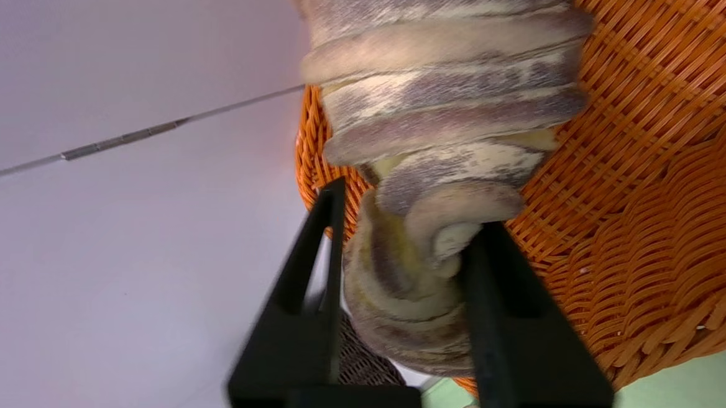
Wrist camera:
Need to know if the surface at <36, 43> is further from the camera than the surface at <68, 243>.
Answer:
no
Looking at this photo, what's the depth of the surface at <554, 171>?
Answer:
237 millimeters
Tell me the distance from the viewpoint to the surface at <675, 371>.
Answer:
226 millimeters
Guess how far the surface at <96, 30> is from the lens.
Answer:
167 millimeters
